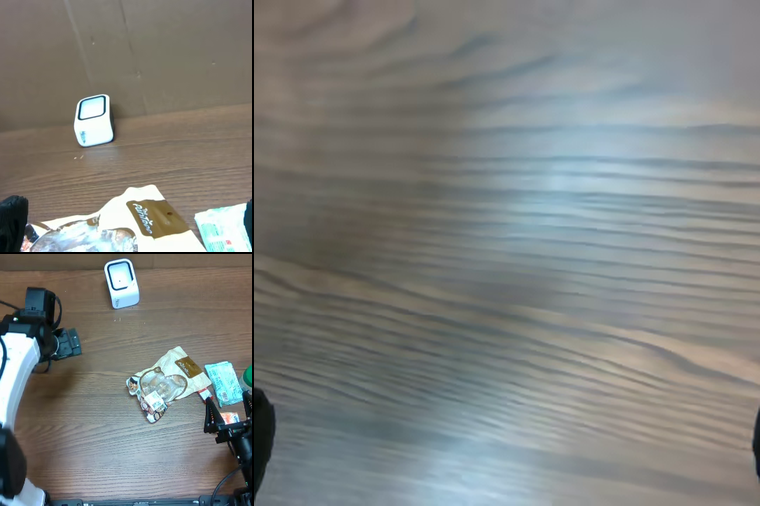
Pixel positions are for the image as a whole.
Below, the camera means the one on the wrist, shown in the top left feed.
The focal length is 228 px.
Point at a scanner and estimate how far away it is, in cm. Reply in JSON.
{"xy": [93, 120], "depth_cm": 53.7}
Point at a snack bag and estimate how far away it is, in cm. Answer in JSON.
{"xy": [146, 214], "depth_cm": 29.7}
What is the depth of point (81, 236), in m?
0.30
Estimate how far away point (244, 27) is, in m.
0.50
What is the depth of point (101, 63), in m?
0.62
